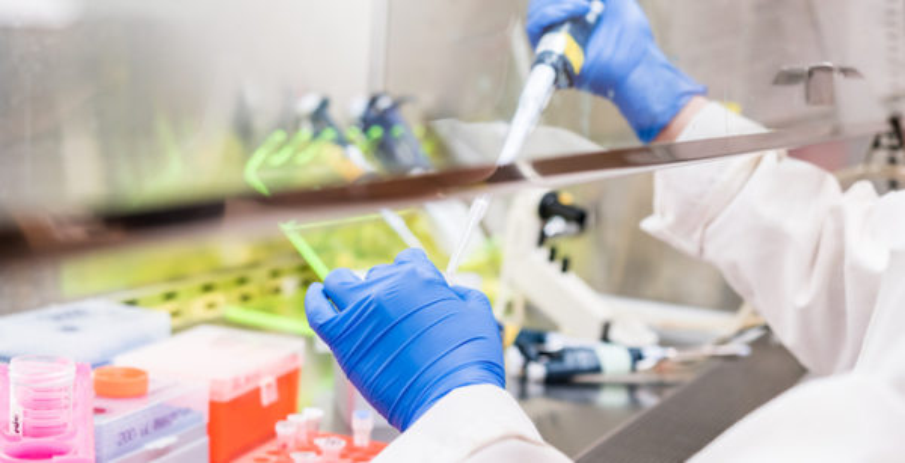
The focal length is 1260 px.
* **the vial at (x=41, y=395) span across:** 3.6 cm
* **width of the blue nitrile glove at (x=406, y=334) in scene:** 8.8 cm
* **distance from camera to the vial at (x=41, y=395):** 72.3 cm
